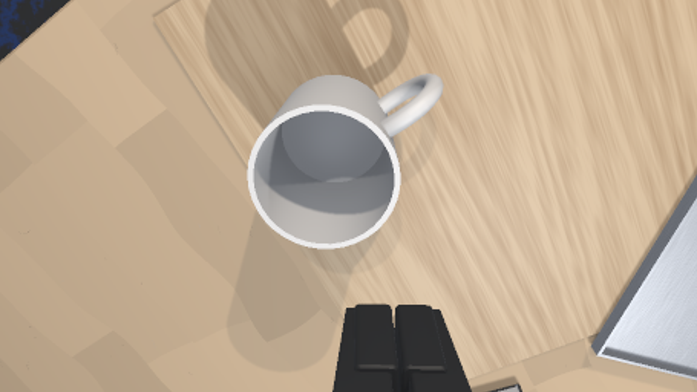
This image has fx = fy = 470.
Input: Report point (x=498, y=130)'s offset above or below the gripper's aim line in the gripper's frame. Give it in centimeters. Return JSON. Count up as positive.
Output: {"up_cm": 0.2}
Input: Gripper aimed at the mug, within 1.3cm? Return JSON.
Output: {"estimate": false}
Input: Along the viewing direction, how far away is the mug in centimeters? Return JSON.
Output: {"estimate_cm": 32.5}
